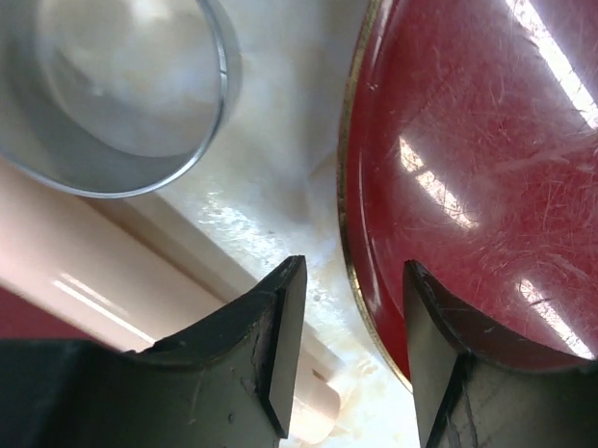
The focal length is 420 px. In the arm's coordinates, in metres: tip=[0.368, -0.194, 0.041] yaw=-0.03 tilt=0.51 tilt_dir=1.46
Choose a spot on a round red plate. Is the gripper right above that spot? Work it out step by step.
Round red plate: pixel (549, 101)
Where the gripper would land: (350, 266)
Gap right in the image: about 0.071 m
Gap up in the image: about 0.057 m
Image right, in the arm's axes = (cos(yaw), sin(yaw)) = (cos(-0.03), sin(-0.03)) = (1.000, -0.030)
Image up, in the arm's axes = (-sin(yaw), cos(yaw)) = (0.030, 1.000)
Move = gap right * image right + gap up * image up = 0.071 * (1.000, -0.030) + 0.057 * (0.030, 1.000) = (0.073, 0.055) m
New position = tip + move = (0.368, -0.194) + (0.073, 0.055) = (0.441, -0.139) m
Length of the move = sqrt(0.073^2 + 0.055^2) = 0.091 m
Lined up (within 0.02 m)? 0.091 >= 0.02, so no
